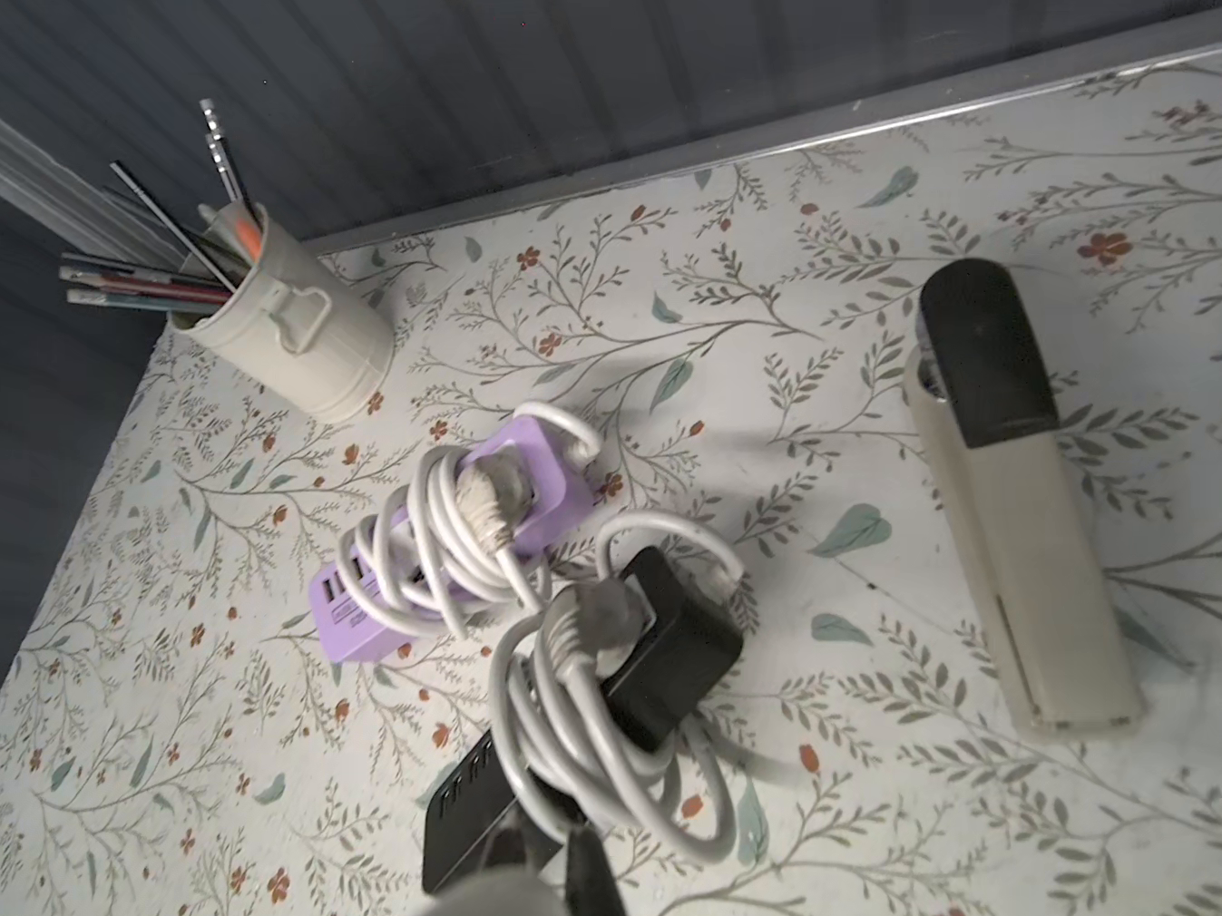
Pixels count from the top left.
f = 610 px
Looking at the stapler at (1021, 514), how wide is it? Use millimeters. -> The width across the stapler at (1021, 514) works out to 46 millimeters.
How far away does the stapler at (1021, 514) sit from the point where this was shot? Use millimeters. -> Along the camera's viewing axis, the stapler at (1021, 514) is 188 millimeters out.
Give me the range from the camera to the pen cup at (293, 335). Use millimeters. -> Looking through the camera, the pen cup at (293, 335) is about 388 millimeters away.
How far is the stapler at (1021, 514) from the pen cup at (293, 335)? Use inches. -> The vector from the stapler at (1021, 514) to the pen cup at (293, 335) has a length of 15.1 inches.
